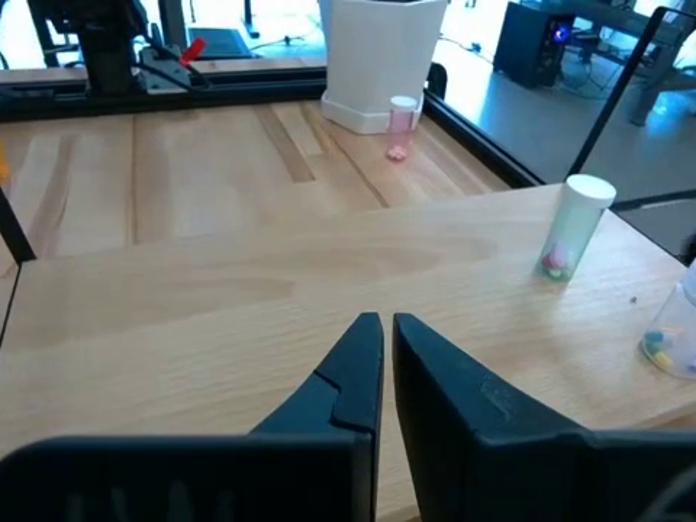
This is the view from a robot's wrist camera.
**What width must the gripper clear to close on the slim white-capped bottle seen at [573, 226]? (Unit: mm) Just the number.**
24

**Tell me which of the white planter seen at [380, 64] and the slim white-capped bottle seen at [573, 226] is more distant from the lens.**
white planter

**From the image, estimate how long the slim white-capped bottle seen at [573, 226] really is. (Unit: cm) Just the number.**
6.4

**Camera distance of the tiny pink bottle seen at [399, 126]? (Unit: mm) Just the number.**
484

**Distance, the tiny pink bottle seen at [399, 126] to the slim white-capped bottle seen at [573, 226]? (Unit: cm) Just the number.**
25.6

